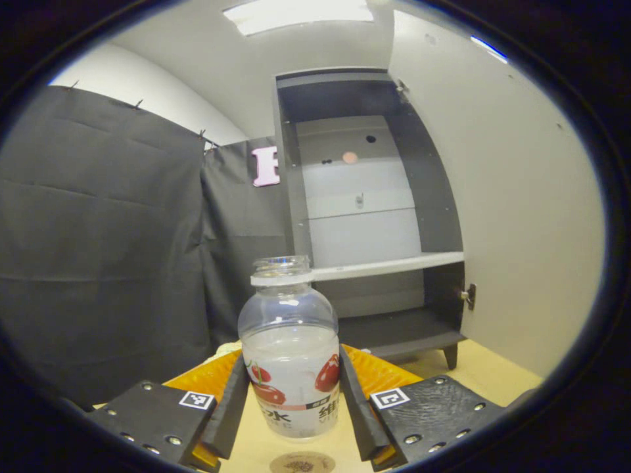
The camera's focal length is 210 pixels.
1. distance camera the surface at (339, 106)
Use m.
About 0.613 metres
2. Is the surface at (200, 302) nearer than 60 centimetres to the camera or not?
No
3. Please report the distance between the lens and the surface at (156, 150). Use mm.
About 796 millimetres
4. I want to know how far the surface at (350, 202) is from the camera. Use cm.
About 66.3 centimetres
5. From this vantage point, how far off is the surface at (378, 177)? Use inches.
About 26.2 inches
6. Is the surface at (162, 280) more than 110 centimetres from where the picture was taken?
No
